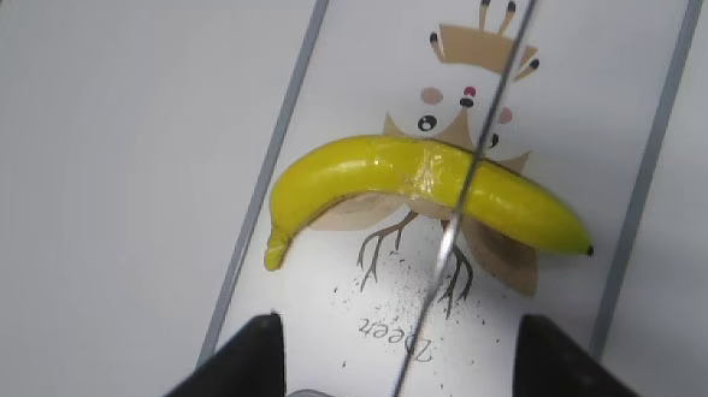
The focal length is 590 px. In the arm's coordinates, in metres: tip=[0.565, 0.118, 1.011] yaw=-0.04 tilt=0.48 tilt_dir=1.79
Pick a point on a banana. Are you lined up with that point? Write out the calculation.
Banana: pixel (418, 170)
Spot straight below the gripper: (446, 300)
Offset right in the image: about -0.014 m
Offset up in the image: about 0.074 m
Image right, in the arm's axes = (cos(yaw), sin(yaw)) = (cos(-0.04), sin(-0.04)) = (0.999, -0.040)
Image up, in the arm's axes = (-sin(yaw), cos(yaw)) = (0.040, 0.999)
Move = offset right * image right + offset up * image up = -0.014 * (0.999, -0.040) + 0.074 * (0.040, 0.999) = (-0.011, 0.074) m
Target = tip + move = (0.565, 0.118) + (-0.011, 0.074) = (0.554, 0.192) m
Length of the move = sqrt((-0.011)^2 + 0.074^2) = 0.075 m
Lined up (within 0.02 m)? 0.075 >= 0.02, so no
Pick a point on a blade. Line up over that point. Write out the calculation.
Blade: pixel (518, 52)
Spot straight below the gripper: (446, 300)
Offset right in the image: about 0.043 m
Offset up in the image: about 0.149 m
Image right, in the arm's axes = (cos(yaw), sin(yaw)) = (cos(-0.04), sin(-0.04)) = (0.999, -0.040)
Image up, in the arm's axes = (-sin(yaw), cos(yaw)) = (0.040, 0.999)
Move = offset right * image right + offset up * image up = 0.043 * (0.999, -0.040) + 0.149 * (0.040, 0.999) = (0.049, 0.147) m
Target = tip + move = (0.565, 0.118) + (0.049, 0.147) = (0.614, 0.265) m
Length of the move = sqrt(0.049^2 + 0.147^2) = 0.155 m
Lined up already (within 0.02 m)? 0.155 >= 0.02, so no
